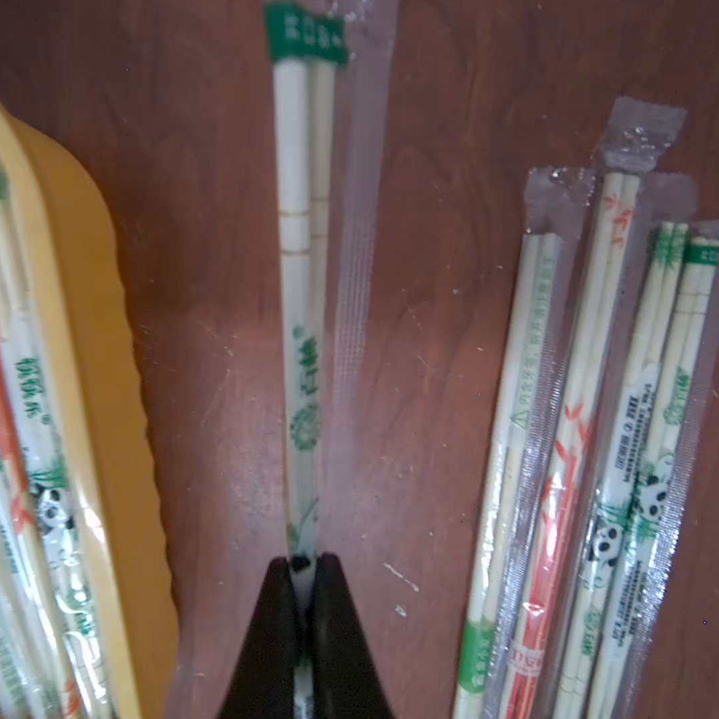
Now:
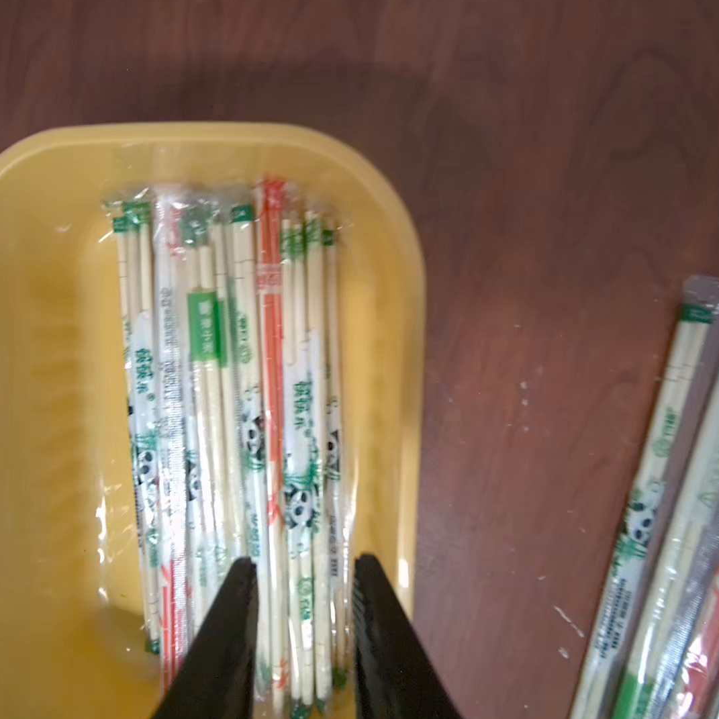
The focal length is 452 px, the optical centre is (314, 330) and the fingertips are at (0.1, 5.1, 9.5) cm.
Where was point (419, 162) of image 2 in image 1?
[141, 66]
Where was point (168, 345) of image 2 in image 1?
out of view
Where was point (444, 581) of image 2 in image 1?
[259, 558]
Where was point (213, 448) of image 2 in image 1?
out of view
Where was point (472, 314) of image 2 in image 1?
[237, 247]
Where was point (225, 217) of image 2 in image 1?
out of view
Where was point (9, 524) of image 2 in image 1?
out of view
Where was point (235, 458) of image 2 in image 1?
out of view
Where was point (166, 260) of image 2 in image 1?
out of view
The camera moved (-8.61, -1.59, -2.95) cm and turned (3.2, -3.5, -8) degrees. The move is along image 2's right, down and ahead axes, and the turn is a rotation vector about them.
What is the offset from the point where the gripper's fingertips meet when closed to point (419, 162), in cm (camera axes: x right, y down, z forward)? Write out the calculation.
In image 1: (141, 66)
Lens distortion: small
Corrected for the turn = (141, 66) rotated by (-3.2, 3.5, 8) degrees = (211, 85)
Shift in x = 211 - 419 = -208 px
Pixels from centre = 211 - 314 = -103 px
Depth = (focal length · move right - pixels from centre · move ahead) / shift = (452 · (-8.61) - (-103) · (-2.95)) / (-208) = (-3891.72 - 303.85) / (-208) = -4195.57 / (-208) = 20.2 cm
Right of the camera ≈ 4.7 cm
Down from the camera ≈ -7.0 cm
Offset = (right, down, depth) - fingertips = (4.7, -7.0, 20.2) - (0.1, 5.1, 9.5) = (4.6, -12.1, 10.7) cm
If I closed now, would that point be between the fingertips? no
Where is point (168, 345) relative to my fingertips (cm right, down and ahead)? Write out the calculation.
In image 1: out of view, so can't triangulate
Estimated depth ≈ 19.5 cm
Right of the camera = (x - centre x) · depth / focal length = (168 - 314) · 19.5 / 452 = -6.3 cm
Down from the camera = (y - centre y) · depth / focal length = (345 - 330) · 19.5 / 452 = 0.6 cm
Offset = (right, down, depth) - fingertips = (-6.3, 0.6, 19.5) - (0.1, 5.1, 9.5) = (-6.4, -4.5, 10.0) cm
If I closed now, would that point be between the fingertips? no
